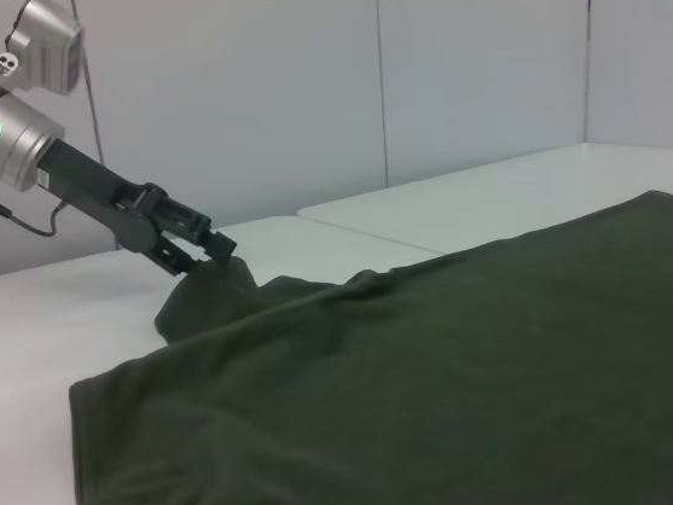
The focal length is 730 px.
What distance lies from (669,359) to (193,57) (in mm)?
648

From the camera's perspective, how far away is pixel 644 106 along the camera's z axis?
1.156 metres

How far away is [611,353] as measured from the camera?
46.2 centimetres

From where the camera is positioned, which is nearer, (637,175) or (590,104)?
(637,175)

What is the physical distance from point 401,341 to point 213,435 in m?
0.155

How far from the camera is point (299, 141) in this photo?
0.985 metres

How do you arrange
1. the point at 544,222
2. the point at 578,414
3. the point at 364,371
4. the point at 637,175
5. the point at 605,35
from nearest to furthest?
1. the point at 578,414
2. the point at 364,371
3. the point at 544,222
4. the point at 637,175
5. the point at 605,35

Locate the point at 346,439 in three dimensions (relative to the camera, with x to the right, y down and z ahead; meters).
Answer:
(0.005, 0.098, 0.382)

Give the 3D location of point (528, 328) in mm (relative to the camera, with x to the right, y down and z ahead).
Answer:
(134, 53, 508)

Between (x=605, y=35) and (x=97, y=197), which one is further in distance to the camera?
(x=605, y=35)

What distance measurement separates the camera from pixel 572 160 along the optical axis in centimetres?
113.8

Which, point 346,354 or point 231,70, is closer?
point 346,354

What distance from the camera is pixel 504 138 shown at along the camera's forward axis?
1.179m

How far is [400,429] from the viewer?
1.273ft

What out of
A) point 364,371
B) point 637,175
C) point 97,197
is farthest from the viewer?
point 637,175

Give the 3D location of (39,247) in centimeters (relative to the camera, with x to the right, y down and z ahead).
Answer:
(-33.2, -0.6, 83.2)

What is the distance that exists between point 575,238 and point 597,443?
1.256 feet

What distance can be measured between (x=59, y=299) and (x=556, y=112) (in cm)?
86.9

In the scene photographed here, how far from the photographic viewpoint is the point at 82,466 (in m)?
0.385

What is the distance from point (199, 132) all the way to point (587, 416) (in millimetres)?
646

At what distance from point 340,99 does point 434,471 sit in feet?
2.391

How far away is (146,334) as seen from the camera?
0.567 metres

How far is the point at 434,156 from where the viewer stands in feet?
3.659
